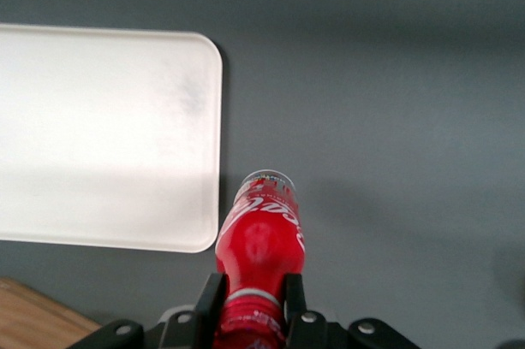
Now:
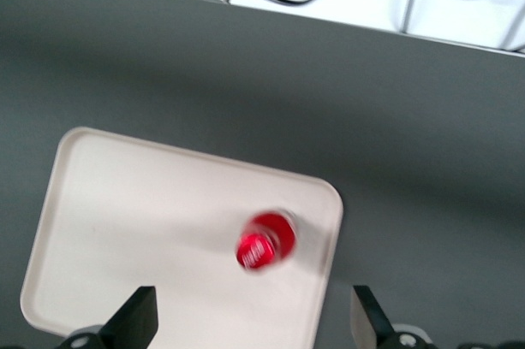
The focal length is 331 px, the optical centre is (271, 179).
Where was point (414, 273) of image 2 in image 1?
[306, 114]
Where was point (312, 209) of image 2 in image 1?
[194, 68]
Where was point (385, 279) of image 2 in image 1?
[279, 125]
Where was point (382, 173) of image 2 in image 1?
[259, 15]
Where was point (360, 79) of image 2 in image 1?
out of view
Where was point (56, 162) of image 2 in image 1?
out of view
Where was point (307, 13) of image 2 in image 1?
out of view
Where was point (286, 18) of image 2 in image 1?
out of view
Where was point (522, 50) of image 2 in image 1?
out of view
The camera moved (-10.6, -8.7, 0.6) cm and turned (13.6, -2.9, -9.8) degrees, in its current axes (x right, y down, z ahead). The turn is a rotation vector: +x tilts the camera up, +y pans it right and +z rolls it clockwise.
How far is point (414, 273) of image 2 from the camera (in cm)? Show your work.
Match in image 1: (306, 114)
Lens distortion: small
With the camera's turn undone = (306, 114) rotated by (-13.6, 2.9, 9.8) degrees = (326, 201)
Disparity in x = 326 - 414 = -88 px
Pixels from centre = 326 - 271 = 55 px
Depth = (focal length · move right - pixels from centre · move ahead) / disparity = (331 · (-10.6) - 55 · 0.6) / (-88) = (-3508.6 - 33) / (-88) = -3541.6 / (-88) = 40.2 cm
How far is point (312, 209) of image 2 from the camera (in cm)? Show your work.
Match in image 1: (194, 68)
Lens distortion: small
With the camera's turn undone = (194, 68) rotated by (-13.6, 2.9, 9.8) degrees = (227, 141)
Disparity in x = 227 - 312 = -85 px
Pixels from centre = 227 - 271 = -44 px
Depth = (focal length · move right - pixels from centre · move ahead) / disparity = (331 · (-10.6) - (-44) · 0.6) / (-85) = (-3508.6 - (-26.4)) / (-85) = -3482.2 / (-85) = 41.0 cm
